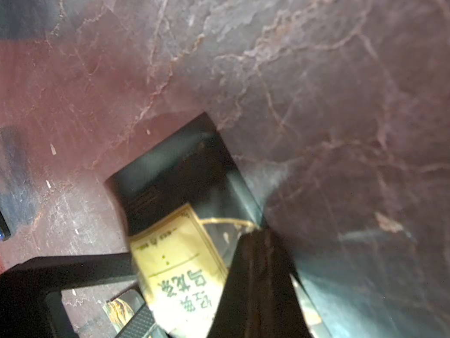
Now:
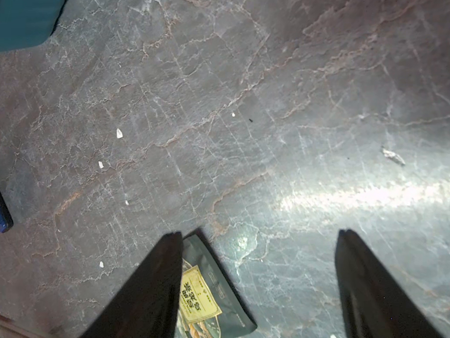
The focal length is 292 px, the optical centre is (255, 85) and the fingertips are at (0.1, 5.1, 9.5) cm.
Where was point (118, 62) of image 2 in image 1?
[31, 59]
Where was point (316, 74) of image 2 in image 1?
[243, 63]
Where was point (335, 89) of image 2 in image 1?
[277, 92]
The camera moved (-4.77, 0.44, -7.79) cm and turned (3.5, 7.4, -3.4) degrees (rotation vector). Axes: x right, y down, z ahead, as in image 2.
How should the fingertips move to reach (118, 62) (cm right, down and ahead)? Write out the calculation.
In image 1: (31, 59)
Lens distortion: small
Corrected for the turn = (31, 59) rotated by (-3.5, -7.4, 3.4) degrees = (-33, 59)
Shift in x = -33 − 118 = -151 px
Pixels from centre = -33 − 255 = -288 px
Depth = (focal length × move right − pixels from centre × move ahead) ÷ shift = (292 × (-4.77) − (-288) × (-7.79)) ÷ (-151) = (-1392.84 − 2243.52) ÷ (-151) = -3636.36 ÷ (-151) = 24.1 cm
Right of the camera = (x − centre x) × depth ÷ focal length = (118 − 255) × 24.1 ÷ 292 = -11.3 cm
Down from the camera = (y − centre y) × depth ÷ focal length = (62 − 85) × 24.1 ÷ 292 = -1.9 cm
Offset = (right, down, depth) − fingertips = (-11.3, -1.9, 24.1) − (0.1, 5.1, 9.5) = (-11.4, -7.0, 14.6) cm
Is that point where the fingertips would close? no
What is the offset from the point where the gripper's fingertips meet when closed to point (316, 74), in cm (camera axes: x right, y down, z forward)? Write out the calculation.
In image 1: (243, 63)
Lens distortion: small
Corrected for the turn = (243, 63) rotated by (-3.5, -7.4, 3.4) degrees = (206, 79)
Shift in x = 206 − 316 = -110 px
Pixels from centre = 206 − 255 = -49 px
Depth = (focal length × move right − pixels from centre × move ahead) ÷ shift = (292 × (-4.77) − (-49) × (-7.79)) ÷ (-110) = (-1392.84 − 381.71) ÷ (-110) = -1774.55 ÷ (-110) = 16.1 cm
Right of the camera = (x − centre x) × depth ÷ focal length = (316 − 255) × 16.1 ÷ 292 = 3.4 cm
Down from the camera = (y − centre y) × depth ÷ focal length = (74 − 85) × 16.1 ÷ 292 = -0.6 cm
Offset = (right, down, depth) − fingertips = (3.4, -0.6, 16.1) − (0.1, 5.1, 9.5) = (3.3, -5.7, 6.6) cm
Is that point where the fingertips would close? no
